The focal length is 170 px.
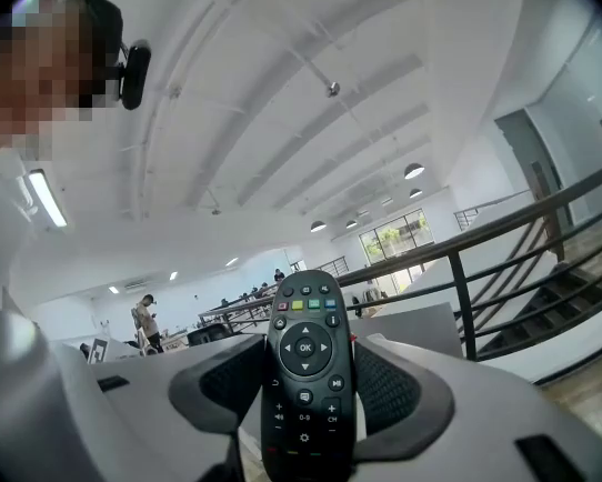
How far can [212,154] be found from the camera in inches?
115.37

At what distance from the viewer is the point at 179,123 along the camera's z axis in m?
1.97

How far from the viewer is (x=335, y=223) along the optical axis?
6871 mm

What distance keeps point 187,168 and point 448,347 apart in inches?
162.67

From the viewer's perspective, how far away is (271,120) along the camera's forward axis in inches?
109.24

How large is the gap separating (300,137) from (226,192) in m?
2.42

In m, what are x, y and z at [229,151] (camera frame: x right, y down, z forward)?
(-1.302, -1.641, 2.806)

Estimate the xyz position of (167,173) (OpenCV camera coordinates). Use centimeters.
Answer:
(-257.8, -134.0, 271.1)

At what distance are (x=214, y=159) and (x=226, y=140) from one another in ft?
1.59

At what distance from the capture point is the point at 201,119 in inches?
83.22

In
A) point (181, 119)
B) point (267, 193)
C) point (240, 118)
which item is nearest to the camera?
point (181, 119)

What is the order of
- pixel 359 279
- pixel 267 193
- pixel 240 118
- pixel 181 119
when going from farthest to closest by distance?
1. pixel 267 193
2. pixel 240 118
3. pixel 181 119
4. pixel 359 279

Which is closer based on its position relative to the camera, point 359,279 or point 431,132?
point 359,279

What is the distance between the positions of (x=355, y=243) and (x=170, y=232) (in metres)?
6.33

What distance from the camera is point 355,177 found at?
18.465ft

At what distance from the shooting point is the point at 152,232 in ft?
11.87

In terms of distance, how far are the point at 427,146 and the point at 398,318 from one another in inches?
237.19

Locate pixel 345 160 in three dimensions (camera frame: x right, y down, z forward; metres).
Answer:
(1.239, -2.282, 4.456)

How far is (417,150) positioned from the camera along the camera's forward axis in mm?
4431

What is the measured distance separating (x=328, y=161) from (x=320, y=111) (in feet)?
6.06

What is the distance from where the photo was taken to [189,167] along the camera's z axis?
9.540 feet

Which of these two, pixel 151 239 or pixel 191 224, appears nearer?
pixel 151 239

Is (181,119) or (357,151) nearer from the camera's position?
(181,119)
